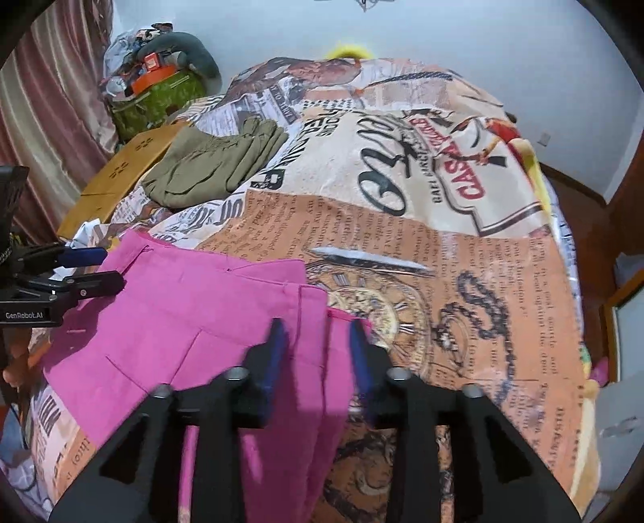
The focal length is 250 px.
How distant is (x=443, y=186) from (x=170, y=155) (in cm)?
48.6

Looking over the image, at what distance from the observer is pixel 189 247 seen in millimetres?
216

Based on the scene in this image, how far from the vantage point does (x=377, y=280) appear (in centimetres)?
21.4

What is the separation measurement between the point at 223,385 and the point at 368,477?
0.11m

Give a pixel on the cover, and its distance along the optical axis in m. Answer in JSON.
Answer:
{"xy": [443, 241], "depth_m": 0.246}

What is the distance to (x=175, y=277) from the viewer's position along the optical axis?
0.16 metres

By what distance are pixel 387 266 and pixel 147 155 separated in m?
0.73

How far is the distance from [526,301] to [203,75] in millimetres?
1873

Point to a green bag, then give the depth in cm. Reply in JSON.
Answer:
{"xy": [161, 97], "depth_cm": 98.2}

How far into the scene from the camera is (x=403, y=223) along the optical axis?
24.9 centimetres

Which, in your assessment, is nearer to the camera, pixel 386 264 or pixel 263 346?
pixel 263 346

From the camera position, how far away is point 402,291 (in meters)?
0.20

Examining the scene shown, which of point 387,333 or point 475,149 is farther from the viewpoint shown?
point 475,149

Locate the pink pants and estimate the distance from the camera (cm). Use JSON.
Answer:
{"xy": [181, 314], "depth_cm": 13.7}

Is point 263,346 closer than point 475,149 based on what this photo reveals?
Yes

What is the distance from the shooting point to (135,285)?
0.15 m

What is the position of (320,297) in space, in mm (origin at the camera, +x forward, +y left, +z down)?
(148, -3, 18)

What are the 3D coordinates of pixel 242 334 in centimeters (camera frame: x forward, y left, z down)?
(13.0, 4.0, 3.7)

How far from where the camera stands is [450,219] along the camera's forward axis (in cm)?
25.2

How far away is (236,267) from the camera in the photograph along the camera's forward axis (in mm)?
168
